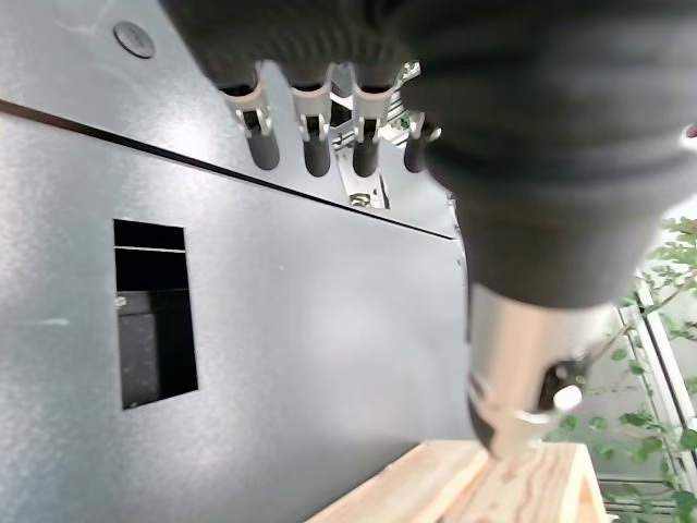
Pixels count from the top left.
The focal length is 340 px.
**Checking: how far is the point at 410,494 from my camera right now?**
Its depth is about 25.6 centimetres.

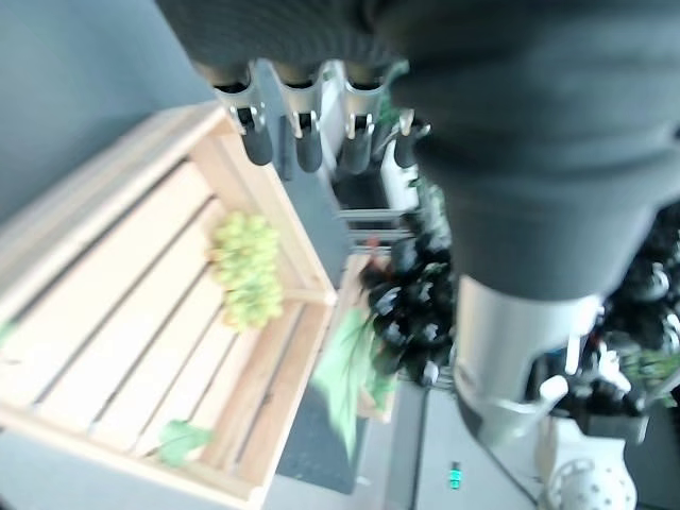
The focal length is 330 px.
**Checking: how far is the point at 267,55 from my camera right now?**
Its depth is about 7.6 centimetres.

